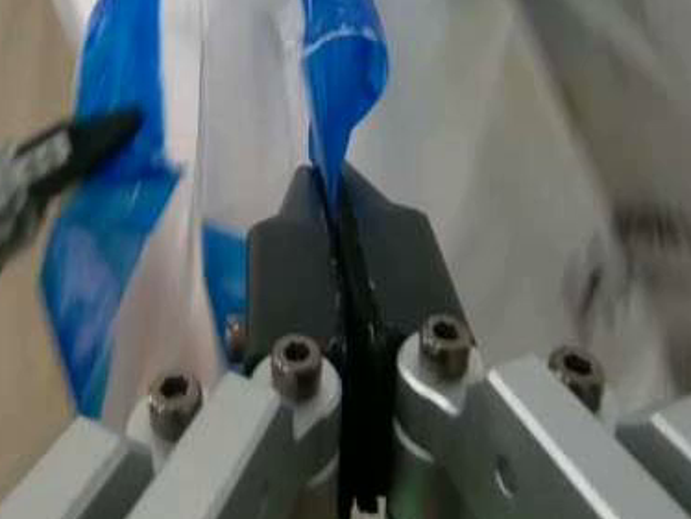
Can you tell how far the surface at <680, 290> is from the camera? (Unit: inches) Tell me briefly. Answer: The camera is 12.6 inches from the surface at <680, 290>.
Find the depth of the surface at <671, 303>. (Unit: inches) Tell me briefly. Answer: It's roughly 12.9 inches from the lens.
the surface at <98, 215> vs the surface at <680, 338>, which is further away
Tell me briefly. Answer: The surface at <680, 338> is further.
